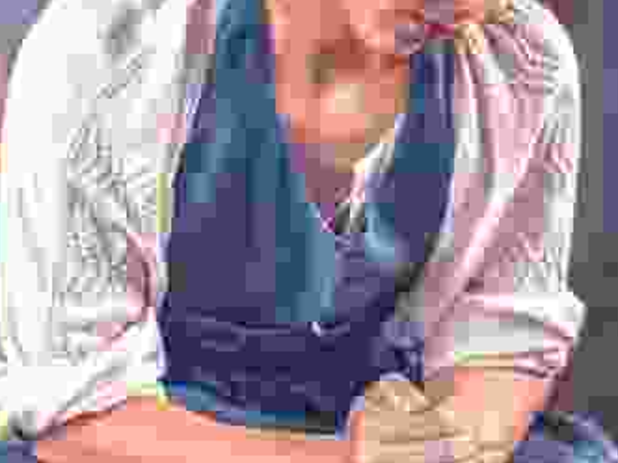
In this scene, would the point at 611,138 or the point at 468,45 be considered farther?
the point at 611,138

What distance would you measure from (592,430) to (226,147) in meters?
0.33

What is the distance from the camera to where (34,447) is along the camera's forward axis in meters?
1.15

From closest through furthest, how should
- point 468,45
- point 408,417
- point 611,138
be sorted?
point 408,417 → point 468,45 → point 611,138

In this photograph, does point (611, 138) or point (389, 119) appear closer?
point (389, 119)

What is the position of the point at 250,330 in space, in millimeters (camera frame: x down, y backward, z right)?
(61, -1285, -37)

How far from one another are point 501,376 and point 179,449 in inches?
9.5

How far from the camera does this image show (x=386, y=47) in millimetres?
1162

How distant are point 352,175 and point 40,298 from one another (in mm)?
218

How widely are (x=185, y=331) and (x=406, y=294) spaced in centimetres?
14

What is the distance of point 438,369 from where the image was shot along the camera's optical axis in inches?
51.6

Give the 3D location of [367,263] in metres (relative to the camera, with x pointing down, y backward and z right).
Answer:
(0.02, -1.27, 0.04)

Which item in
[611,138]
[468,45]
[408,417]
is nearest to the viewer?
[408,417]

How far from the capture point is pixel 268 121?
4.00ft

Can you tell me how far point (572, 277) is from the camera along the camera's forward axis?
371cm

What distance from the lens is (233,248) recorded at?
126 centimetres

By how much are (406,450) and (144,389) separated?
0.55 ft

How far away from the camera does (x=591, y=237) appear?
371cm

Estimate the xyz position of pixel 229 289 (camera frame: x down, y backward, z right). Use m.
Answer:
(0.04, -1.27, -0.05)

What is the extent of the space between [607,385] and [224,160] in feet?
7.48

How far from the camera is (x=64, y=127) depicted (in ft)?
3.79

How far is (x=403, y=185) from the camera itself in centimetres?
127

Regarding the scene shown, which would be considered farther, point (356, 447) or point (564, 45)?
point (564, 45)
